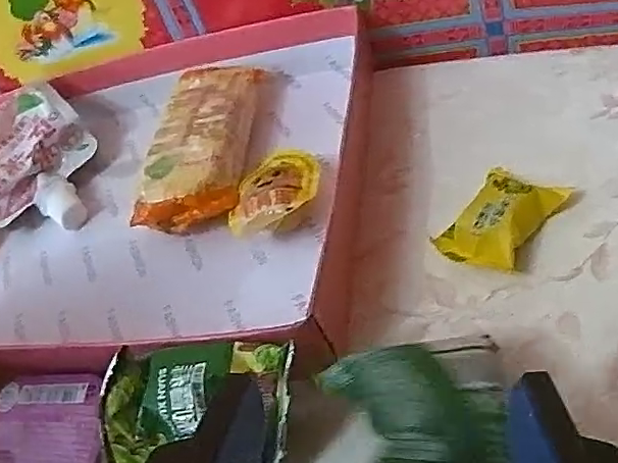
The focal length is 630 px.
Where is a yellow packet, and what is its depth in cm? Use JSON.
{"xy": [510, 210], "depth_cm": 19.4}
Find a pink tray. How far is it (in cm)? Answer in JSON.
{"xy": [51, 298], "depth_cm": 23.4}
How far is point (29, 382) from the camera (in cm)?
18.8
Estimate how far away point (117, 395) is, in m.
0.153
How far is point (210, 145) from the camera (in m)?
0.239
